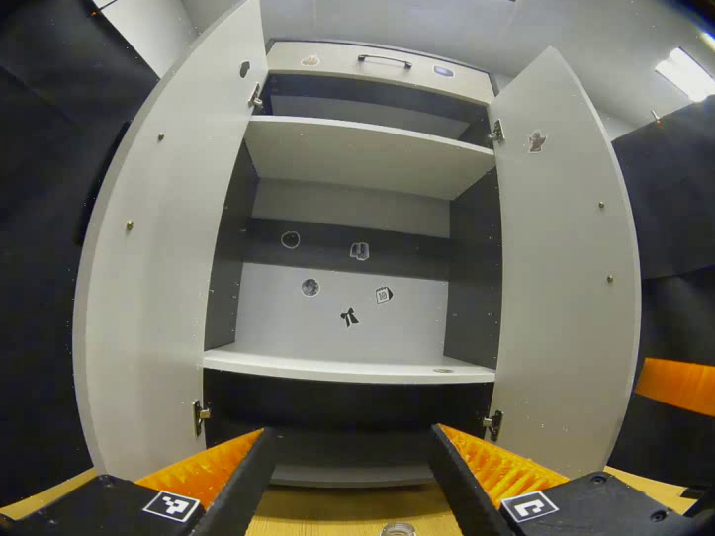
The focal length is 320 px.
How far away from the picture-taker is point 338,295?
0.693 meters

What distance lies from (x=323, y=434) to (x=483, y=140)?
2.495 ft

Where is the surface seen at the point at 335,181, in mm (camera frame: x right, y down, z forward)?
(-50, -226, 709)

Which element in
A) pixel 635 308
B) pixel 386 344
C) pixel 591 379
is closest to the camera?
pixel 635 308

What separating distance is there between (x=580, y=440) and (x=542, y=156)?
429 mm

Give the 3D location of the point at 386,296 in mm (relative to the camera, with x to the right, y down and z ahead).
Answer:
(63, 71, 708)

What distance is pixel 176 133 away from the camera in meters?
0.230

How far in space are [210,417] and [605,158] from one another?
2.154ft

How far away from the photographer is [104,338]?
158 millimetres

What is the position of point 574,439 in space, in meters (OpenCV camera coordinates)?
(0.248, 0.215, 0.248)

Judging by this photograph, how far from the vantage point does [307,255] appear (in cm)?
69.1

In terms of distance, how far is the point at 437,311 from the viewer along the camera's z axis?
722 millimetres

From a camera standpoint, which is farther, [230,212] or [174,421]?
[230,212]

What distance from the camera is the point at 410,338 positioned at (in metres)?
0.707

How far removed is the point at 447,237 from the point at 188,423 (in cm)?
67.8

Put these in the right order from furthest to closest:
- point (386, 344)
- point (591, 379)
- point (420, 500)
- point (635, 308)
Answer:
point (386, 344) → point (420, 500) → point (591, 379) → point (635, 308)

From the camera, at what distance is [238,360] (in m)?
0.409

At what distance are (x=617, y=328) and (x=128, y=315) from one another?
0.439 metres

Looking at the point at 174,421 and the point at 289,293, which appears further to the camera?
the point at 289,293

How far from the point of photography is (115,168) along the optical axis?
15.9cm

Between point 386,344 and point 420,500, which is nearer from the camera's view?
point 420,500

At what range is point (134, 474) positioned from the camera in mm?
153

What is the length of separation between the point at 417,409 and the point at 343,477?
31.7cm
